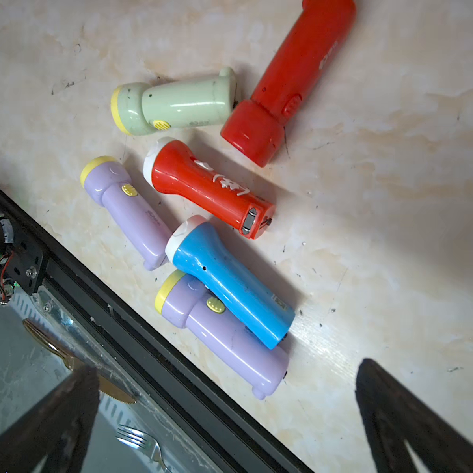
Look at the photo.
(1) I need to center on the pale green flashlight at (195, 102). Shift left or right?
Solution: Left
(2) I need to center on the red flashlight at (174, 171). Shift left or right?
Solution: Left
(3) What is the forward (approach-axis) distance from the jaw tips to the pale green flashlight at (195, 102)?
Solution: Roughly 7.2 in
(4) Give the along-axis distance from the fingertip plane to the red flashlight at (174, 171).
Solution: Roughly 6.3 in
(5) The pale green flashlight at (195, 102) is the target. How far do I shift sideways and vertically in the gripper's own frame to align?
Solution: 1.1 in left / 3.0 in up
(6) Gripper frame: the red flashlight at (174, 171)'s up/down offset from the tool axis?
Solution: 1.0 in up
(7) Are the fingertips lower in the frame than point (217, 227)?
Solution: Yes
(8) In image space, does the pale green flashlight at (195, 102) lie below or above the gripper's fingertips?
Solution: Above
